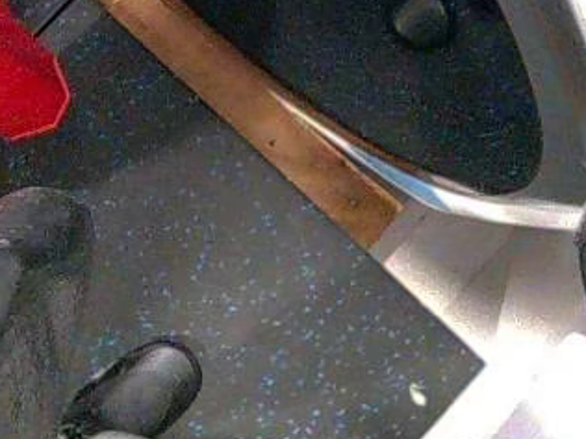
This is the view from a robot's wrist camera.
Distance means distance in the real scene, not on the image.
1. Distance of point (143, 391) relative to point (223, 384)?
I'd say 75 millimeters.
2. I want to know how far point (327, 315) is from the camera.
About 670 millimeters from the camera.
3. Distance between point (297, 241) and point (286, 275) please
About 31 millimeters apart.
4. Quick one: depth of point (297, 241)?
About 667 millimeters.
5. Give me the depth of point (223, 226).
About 660 millimeters from the camera.
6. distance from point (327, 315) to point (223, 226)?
Straight line: 119 millimeters.
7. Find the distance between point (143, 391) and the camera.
Close to 623 millimeters.
